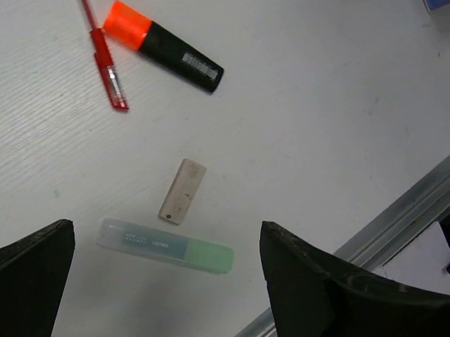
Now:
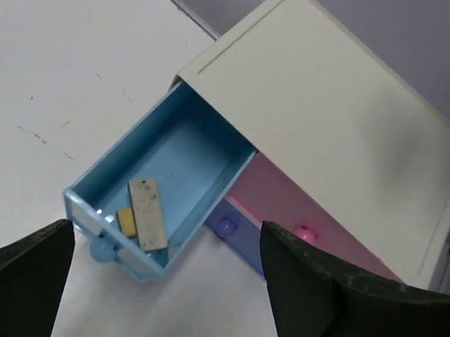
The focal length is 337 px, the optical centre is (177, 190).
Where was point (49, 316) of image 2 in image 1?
on the gripper
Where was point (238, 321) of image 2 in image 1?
[381, 5]
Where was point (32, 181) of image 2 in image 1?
out of view
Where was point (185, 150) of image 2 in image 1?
out of view
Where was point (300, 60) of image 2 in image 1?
out of view
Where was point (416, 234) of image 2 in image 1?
out of view
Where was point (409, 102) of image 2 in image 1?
out of view
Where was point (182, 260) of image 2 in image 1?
out of view
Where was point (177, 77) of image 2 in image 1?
out of view
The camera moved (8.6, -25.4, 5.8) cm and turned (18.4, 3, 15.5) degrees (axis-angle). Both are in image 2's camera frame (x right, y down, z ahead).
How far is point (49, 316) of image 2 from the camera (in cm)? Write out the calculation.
Match in image 1: it moves with the camera, so can't triangulate
Depth: about 12.3 cm
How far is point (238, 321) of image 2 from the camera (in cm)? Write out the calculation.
Match in image 1: (381, 5)
Lens distortion: small
With the camera's turn undone = (381, 5) rotated by (-18.4, -3, -15.5) degrees = (300, 93)
Shift in y = 93 - 321 = -228 px
Pixels from centre = 93 - 190 = -97 px
Depth = (focal length * move down - pixels from centre * move ahead) / shift = (337 * (-25.4) - (-97) * 5.8) / (-228) = (-8559.8 - (-562.6)) / (-228) = -7997.2 / (-228) = 35.1 cm
